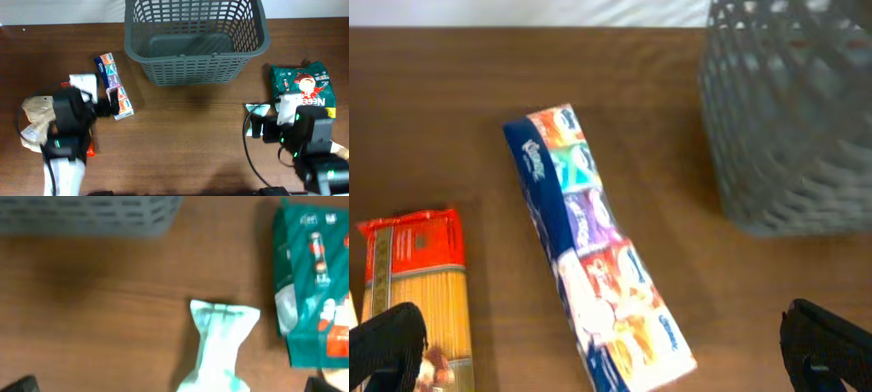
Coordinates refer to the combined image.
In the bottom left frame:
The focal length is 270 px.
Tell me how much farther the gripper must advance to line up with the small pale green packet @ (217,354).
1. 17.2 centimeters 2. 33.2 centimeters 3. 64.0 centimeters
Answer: 1
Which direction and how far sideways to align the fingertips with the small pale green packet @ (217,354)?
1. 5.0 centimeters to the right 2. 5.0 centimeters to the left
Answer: 1
